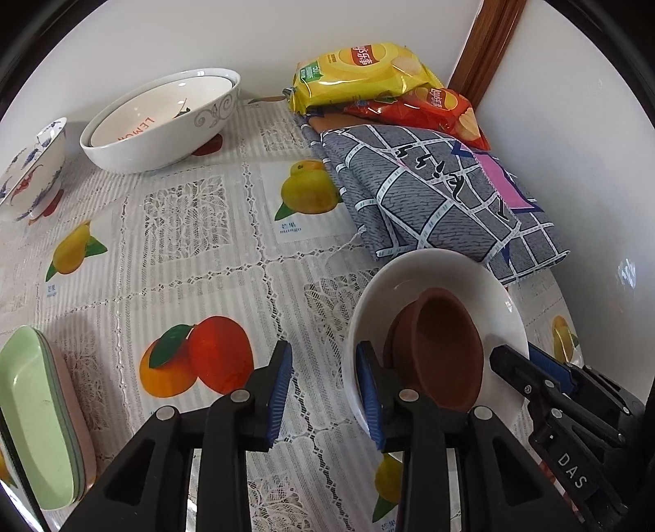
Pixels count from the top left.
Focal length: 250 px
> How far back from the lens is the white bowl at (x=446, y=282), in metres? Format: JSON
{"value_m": 0.140}
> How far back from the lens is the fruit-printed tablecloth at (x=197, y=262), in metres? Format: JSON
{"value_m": 0.172}
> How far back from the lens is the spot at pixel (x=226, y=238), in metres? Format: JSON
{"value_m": 0.184}
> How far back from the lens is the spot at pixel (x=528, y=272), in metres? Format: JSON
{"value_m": 0.199}
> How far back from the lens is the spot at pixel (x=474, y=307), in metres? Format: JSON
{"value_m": 0.140}
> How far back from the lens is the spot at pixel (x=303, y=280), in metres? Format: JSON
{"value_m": 0.179}
